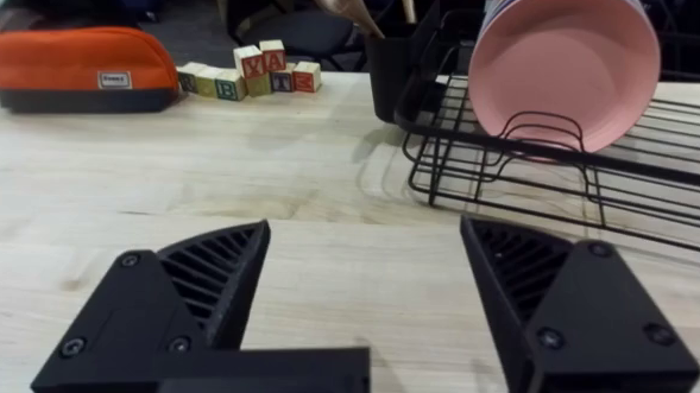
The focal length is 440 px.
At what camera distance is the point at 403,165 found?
0.47 m

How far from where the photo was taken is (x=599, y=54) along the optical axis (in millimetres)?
424

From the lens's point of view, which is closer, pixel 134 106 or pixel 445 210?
pixel 445 210

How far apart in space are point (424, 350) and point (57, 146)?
0.47 m

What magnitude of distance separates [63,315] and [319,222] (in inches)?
8.32

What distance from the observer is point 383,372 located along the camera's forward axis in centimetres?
29.8

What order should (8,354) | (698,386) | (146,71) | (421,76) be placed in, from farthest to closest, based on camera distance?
(146,71), (421,76), (8,354), (698,386)

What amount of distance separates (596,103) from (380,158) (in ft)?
0.75

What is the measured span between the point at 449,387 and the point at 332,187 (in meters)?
0.22

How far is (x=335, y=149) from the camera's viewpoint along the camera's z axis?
1.622 ft

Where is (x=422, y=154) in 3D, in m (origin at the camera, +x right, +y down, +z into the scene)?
(0.078, -0.045, 0.465)

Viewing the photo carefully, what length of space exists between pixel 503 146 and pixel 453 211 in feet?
0.33

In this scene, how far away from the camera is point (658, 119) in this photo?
1.750ft

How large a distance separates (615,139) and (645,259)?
13.2cm

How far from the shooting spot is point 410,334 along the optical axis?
31.9 centimetres

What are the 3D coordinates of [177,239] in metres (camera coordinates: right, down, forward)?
(-0.154, 0.038, 0.393)

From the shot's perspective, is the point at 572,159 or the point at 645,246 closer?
the point at 572,159

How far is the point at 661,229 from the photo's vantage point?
1.292 feet

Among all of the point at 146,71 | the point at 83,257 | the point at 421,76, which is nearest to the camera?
the point at 83,257

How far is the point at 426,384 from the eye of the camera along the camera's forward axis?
291mm

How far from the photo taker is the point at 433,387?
0.29 m

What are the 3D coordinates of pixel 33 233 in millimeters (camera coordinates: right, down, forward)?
(-287, 33, 401)

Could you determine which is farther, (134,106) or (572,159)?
(134,106)
